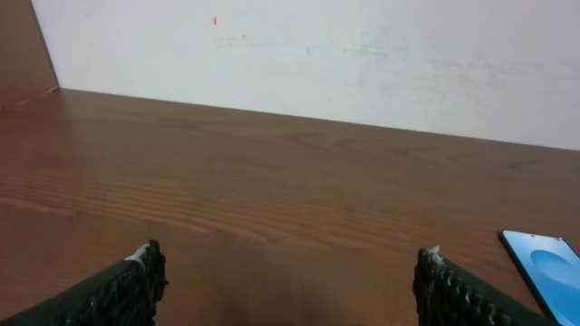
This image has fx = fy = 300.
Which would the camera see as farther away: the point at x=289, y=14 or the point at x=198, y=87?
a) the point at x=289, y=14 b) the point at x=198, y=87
b)
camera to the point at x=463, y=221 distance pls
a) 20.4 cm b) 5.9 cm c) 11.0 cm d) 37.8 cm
d)
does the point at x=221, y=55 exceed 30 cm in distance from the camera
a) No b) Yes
b)
